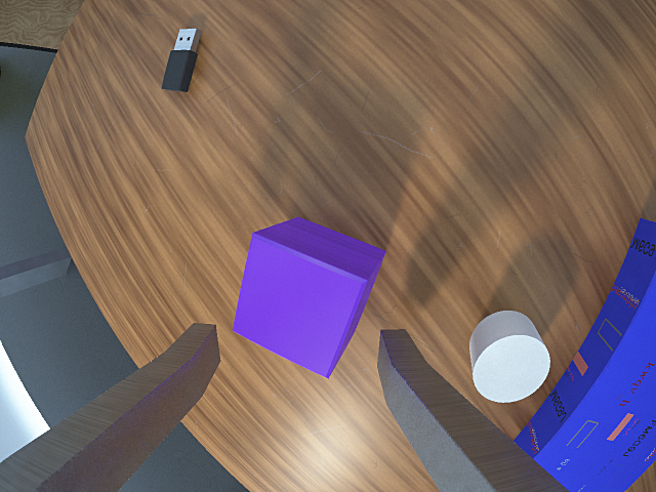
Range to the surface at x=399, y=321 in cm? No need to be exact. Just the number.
13
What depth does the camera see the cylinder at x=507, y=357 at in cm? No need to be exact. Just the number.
10
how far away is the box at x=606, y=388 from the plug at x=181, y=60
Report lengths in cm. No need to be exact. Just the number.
23
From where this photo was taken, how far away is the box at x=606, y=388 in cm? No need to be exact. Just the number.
8
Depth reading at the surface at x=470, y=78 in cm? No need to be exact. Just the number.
10
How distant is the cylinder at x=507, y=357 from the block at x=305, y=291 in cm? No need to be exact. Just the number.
7
